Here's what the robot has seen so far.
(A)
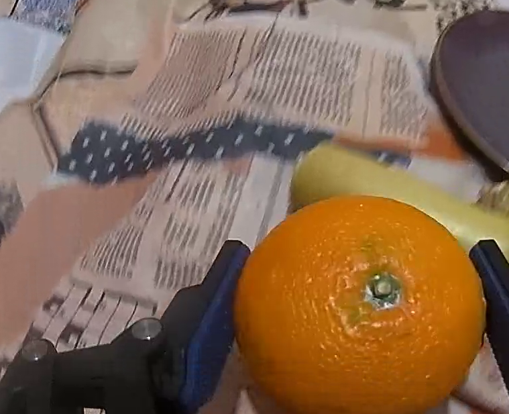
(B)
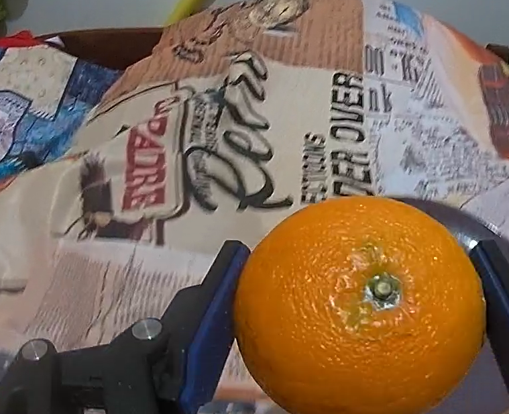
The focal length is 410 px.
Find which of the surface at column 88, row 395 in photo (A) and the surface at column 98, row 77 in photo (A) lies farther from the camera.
surface at column 98, row 77 in photo (A)
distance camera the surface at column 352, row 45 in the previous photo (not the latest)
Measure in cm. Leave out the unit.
24.4
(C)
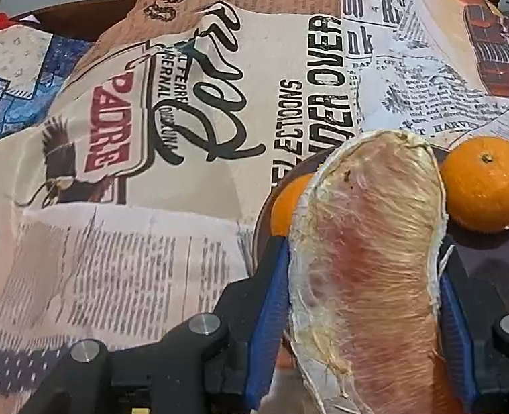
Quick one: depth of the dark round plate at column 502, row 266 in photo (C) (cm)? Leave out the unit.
23.5
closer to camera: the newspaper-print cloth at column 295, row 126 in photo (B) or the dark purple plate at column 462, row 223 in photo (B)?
dark purple plate
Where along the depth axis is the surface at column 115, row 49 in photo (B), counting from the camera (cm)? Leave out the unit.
83.5
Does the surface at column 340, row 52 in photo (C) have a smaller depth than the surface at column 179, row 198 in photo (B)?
No.
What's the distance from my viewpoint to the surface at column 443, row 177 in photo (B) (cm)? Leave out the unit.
38.8
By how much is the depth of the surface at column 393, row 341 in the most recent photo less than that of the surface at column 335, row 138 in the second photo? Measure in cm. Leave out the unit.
35.7
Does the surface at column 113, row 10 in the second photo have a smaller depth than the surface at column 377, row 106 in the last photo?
No.
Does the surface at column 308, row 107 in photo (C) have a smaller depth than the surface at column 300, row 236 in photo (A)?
No.
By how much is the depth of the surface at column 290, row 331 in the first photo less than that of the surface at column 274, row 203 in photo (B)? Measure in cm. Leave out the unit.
27.2
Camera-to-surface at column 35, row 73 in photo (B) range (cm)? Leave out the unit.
77.0
